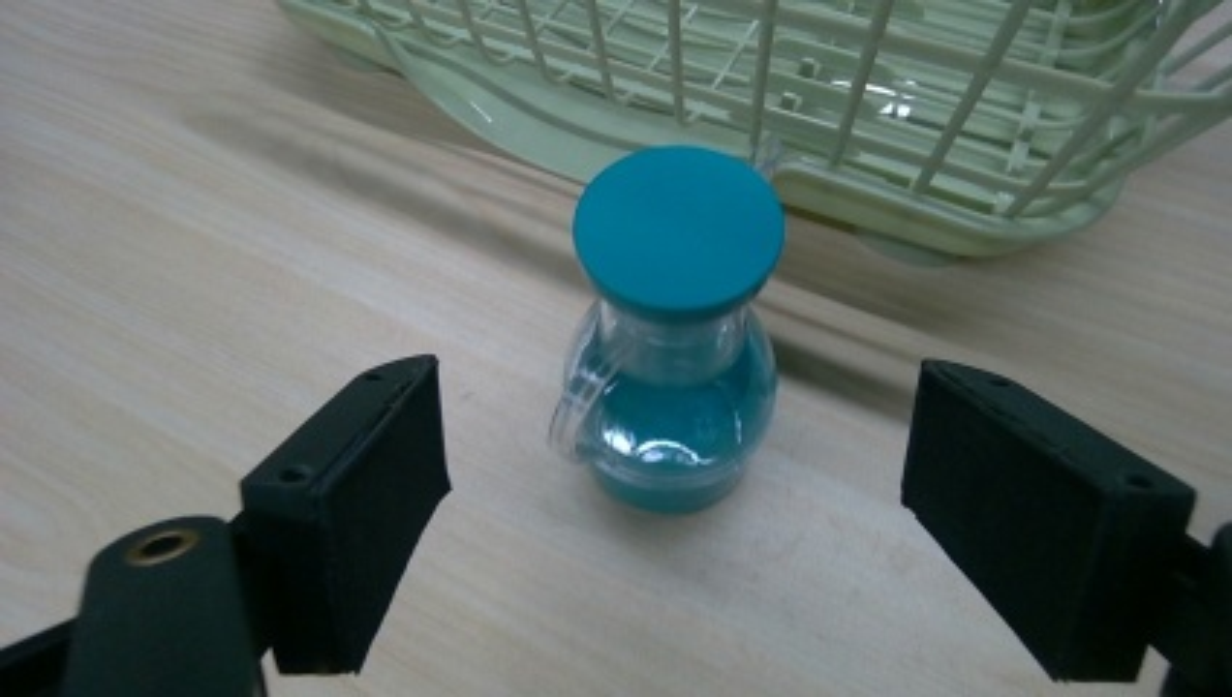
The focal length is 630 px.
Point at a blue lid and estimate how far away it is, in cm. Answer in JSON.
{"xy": [678, 219], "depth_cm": 12.8}
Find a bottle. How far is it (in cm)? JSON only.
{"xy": [661, 419], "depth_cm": 16.0}
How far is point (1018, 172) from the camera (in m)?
0.229
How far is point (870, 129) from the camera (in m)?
0.263
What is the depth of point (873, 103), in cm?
27.1
